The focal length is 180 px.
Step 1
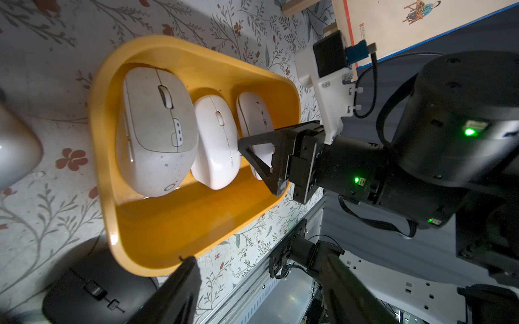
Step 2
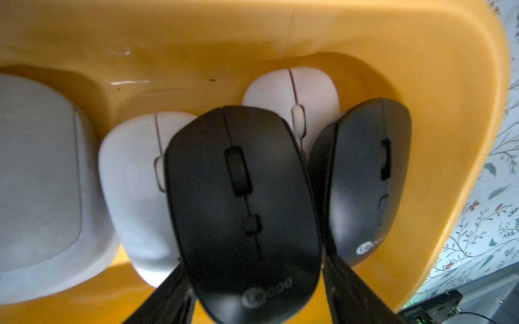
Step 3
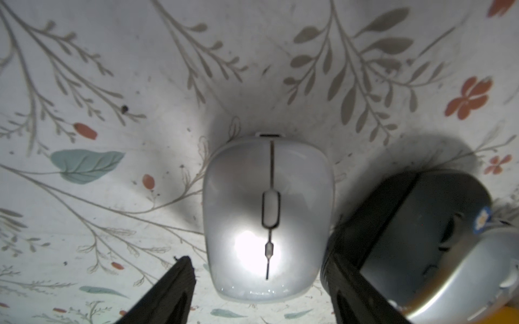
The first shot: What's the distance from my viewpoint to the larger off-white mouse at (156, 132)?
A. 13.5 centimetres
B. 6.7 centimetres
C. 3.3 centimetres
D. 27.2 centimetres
A
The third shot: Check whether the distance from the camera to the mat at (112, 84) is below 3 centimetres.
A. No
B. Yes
A
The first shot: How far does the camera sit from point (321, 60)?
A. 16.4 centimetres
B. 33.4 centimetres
A
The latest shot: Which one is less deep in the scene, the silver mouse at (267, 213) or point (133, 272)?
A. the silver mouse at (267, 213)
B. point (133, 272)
A
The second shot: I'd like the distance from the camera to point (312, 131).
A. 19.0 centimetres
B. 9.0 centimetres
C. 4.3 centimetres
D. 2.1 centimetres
B
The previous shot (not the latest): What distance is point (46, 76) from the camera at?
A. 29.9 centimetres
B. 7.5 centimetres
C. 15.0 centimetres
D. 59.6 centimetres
B
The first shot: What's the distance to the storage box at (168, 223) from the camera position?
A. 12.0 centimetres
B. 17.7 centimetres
B
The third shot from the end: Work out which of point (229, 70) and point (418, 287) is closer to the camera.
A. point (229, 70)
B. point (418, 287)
A
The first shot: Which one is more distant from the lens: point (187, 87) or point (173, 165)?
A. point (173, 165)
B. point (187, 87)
B
